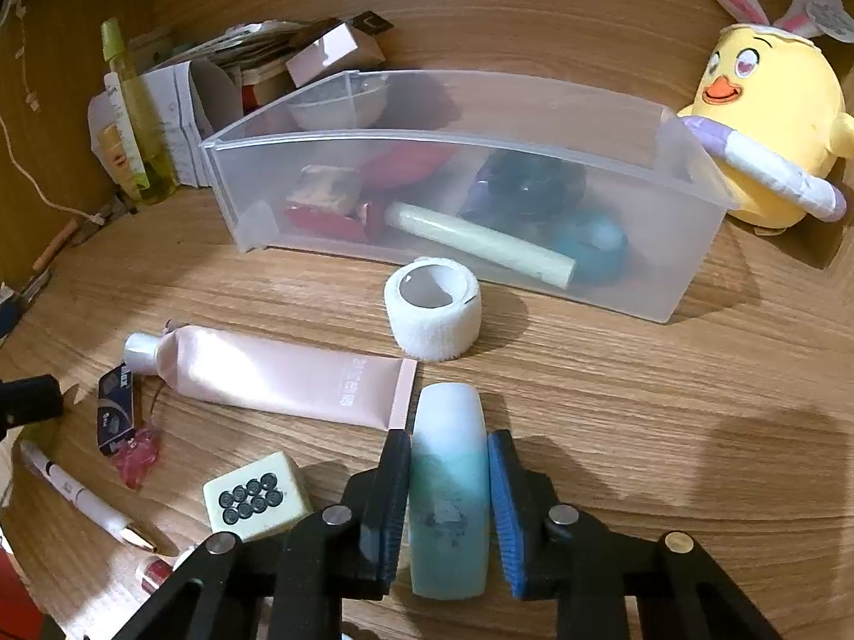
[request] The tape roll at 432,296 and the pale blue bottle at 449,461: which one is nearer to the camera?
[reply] the pale blue bottle
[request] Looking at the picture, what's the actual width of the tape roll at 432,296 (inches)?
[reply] around 1.4 inches
